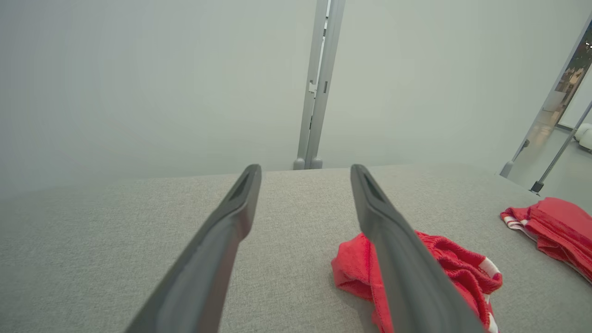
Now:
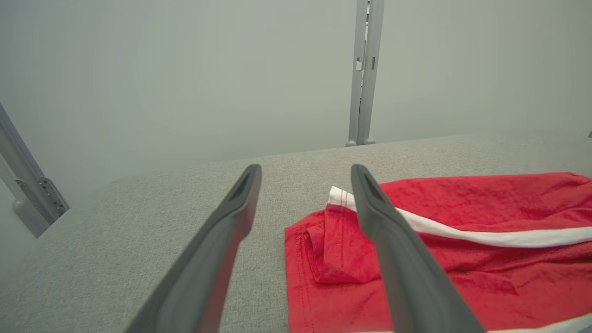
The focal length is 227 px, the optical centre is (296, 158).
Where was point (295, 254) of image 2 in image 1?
hidden
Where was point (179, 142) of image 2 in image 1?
[109, 148]
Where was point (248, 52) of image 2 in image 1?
[196, 61]
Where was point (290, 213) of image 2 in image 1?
hidden
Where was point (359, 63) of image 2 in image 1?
[311, 85]
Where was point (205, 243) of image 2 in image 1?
on the gripper
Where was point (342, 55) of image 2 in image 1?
[296, 78]
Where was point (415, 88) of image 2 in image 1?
[361, 116]
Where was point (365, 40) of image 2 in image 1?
[318, 66]
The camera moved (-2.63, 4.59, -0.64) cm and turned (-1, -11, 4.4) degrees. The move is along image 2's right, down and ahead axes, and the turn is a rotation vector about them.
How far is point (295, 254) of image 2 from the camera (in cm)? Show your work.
In image 1: hidden, so can't triangulate
Depth ≈ 21.9 cm
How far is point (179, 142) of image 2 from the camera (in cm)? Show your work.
In image 1: (109, 148)
Lens distortion: small
Without the rotation = (109, 148) rotated by (1, 11, -4.4) degrees = (172, 157)
Disparity in y = 157 - 142 = 15 px
Pixels from centre = 157 - 158 = -1 px
Depth = (focal length * move down - pixels from centre * move ahead) / disparity = (227 * 4.59 - (-1) * (-0.64)) / 15 = (1041.93 - 0.64) / 15 = 1041.29 / 15 = 69.4 cm
